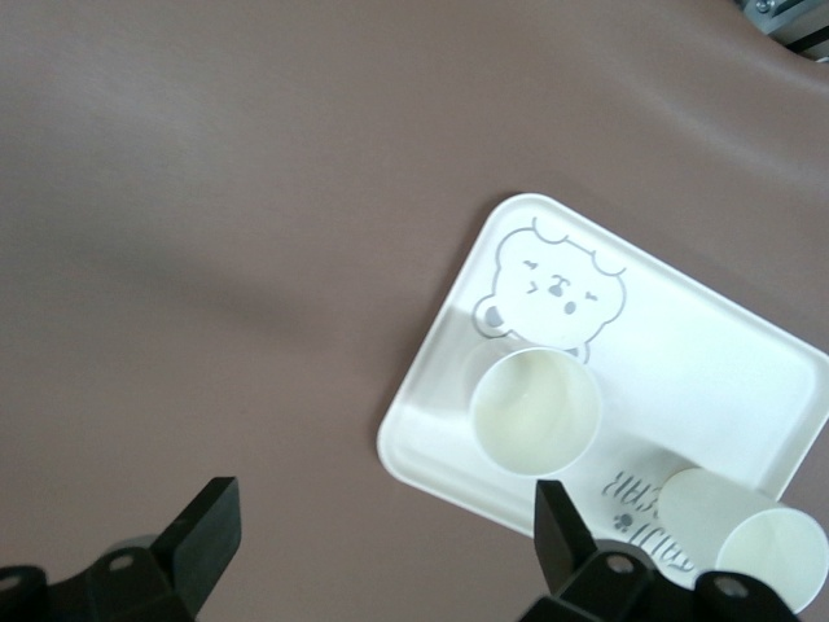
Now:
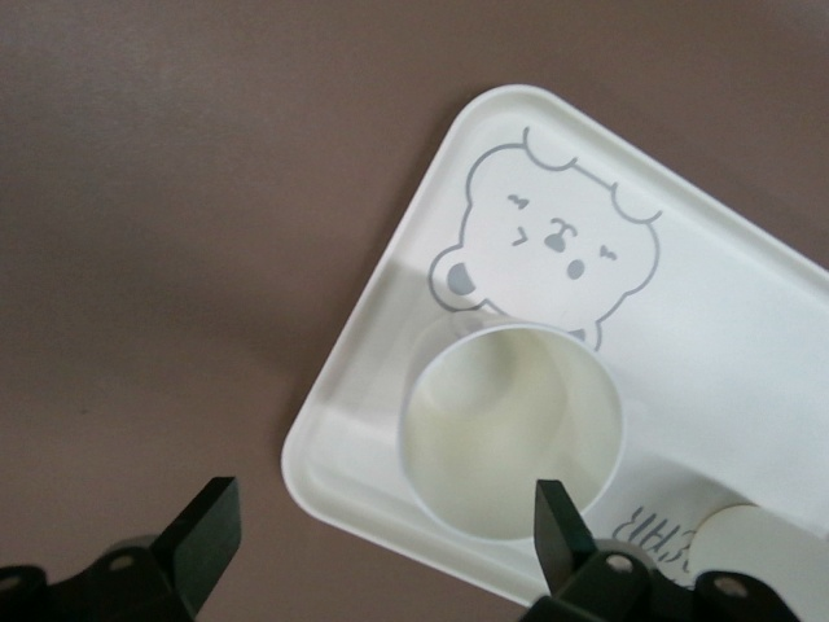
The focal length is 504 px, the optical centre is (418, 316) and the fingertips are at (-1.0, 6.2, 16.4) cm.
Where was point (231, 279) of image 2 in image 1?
[341, 321]
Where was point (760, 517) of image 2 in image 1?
[707, 477]
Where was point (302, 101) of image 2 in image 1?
[388, 205]
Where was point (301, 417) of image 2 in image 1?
[390, 412]
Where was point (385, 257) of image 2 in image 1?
[445, 304]
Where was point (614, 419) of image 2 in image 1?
[597, 409]
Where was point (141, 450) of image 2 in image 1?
[280, 438]
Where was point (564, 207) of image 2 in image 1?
[560, 267]
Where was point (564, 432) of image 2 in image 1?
[564, 417]
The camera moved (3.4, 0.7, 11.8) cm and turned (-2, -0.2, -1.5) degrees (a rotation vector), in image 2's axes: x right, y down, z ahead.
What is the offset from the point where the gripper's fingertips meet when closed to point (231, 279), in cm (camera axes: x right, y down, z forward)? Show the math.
Match in image 1: (341, 321)
Lens distortion: small
With the camera's turn undone = (341, 321) rotated by (2, 0.2, 1.5) degrees = (343, 301)
Parallax in x = 343 - 231 = 112 px
Pixels from centre = 343 - 418 = -75 px
Depth = (focal length * move right - pixels from centre * move ahead) / parallax = (504 * 3.4 - (-75) * 11.8) / 112 = (1713.6 - (-885)) / 112 = 2598.6 / 112 = 23.2 cm
Right of the camera = (x - centre x) * depth / focal length = (231 - 418) * 23.2 / 504 = -8.6 cm
Down from the camera = (y - centre y) * depth / focal length = (279 - 316) * 23.2 / 504 = -1.7 cm
From the fingertips = (right, down, depth) - fingertips = (-8.6, -1.7, 23.2) - (-1.0, 6.2, 16.4) = (-7.6, -7.9, 6.8) cm
Would closing now pinch that exact spot? no
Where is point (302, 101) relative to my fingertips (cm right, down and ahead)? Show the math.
Match in image 1: (388, 205)
Lens distortion: small
With the camera's turn undone = (388, 205) rotated by (2, 0.2, 1.5) degrees = (393, 186)
Parallax in x = 393 - 302 = 91 px
Pixels from centre = 393 - 418 = -25 px
Depth = (focal length * move right - pixels from centre * move ahead) / parallax = (504 * 3.4 - (-25) * 11.8) / 91 = (1713.6 - (-295)) / 91 = 2008.6 / 91 = 22.1 cm
Right of the camera = (x - centre x) * depth / focal length = (302 - 418) * 22.1 / 504 = -5.1 cm
Down from the camera = (y - centre y) * depth / focal length = (101 - 316) * 22.1 / 504 = -9.4 cm
From the fingertips = (right, down, depth) - fingertips = (-5.1, -9.4, 22.1) - (-1.0, 6.2, 16.4) = (-4.1, -15.6, 5.7) cm
Would closing now pinch that exact spot? no
